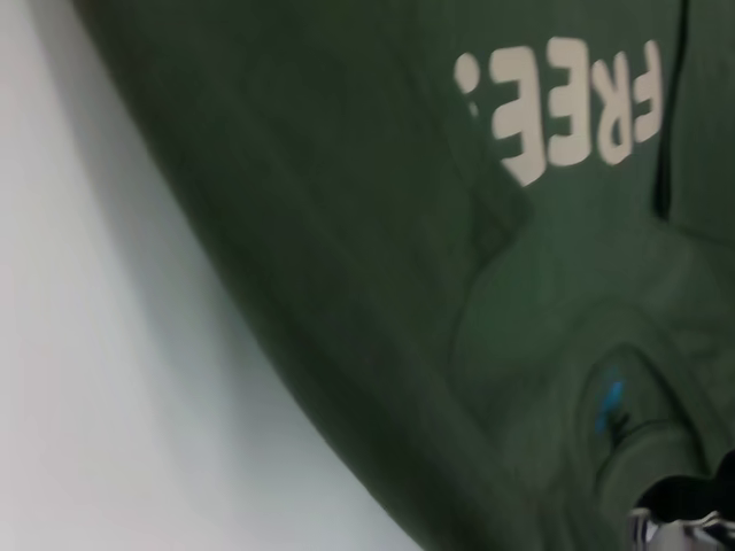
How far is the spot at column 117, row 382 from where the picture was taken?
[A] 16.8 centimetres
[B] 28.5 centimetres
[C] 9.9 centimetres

[A] 16.8 centimetres

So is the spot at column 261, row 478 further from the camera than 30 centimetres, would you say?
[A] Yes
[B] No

[B] No

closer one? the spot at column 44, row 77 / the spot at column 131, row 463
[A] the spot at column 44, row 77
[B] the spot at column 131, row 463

[A] the spot at column 44, row 77

